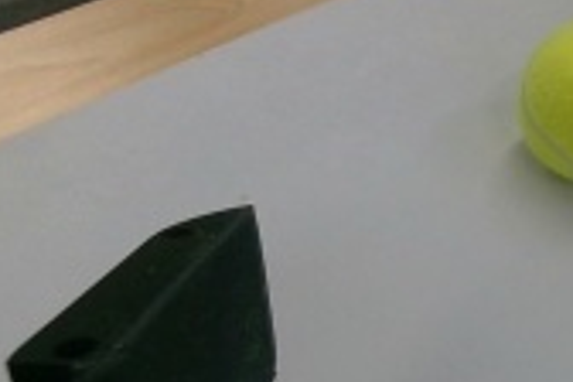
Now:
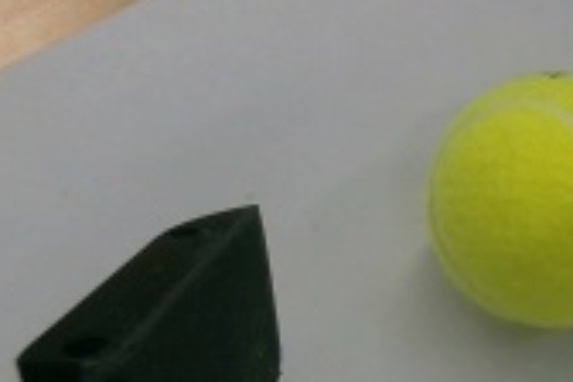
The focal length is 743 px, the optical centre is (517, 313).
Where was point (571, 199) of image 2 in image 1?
out of view
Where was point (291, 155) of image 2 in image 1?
[418, 92]
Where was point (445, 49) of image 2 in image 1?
[517, 37]
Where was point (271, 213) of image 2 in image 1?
[407, 123]
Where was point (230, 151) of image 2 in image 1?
[377, 89]
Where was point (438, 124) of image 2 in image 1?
[515, 78]
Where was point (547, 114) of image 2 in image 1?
out of view
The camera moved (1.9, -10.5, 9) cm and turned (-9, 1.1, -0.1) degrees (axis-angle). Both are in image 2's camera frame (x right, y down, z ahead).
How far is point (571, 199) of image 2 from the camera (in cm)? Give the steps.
In image 1: out of view, so can't triangulate
Estimated depth ≈ 17.0 cm
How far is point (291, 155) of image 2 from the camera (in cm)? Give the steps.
In image 1: (418, 92)
Lens distortion: small
Without the rotation = (418, 92) rotated by (9, -1.1, 0.1) degrees = (397, -43)
Disparity in y = -43 - 155 = -198 px
Pixels from centre = -43 - 313 = -356 px
Depth = (focal length · move down - pixels from centre · move ahead) / disparity = (743 · (-10.5) - (-356) · 9) / (-198) = (-7801.5 - (-3204)) / (-198) = -4597.5 / (-198) = 23.2 cm
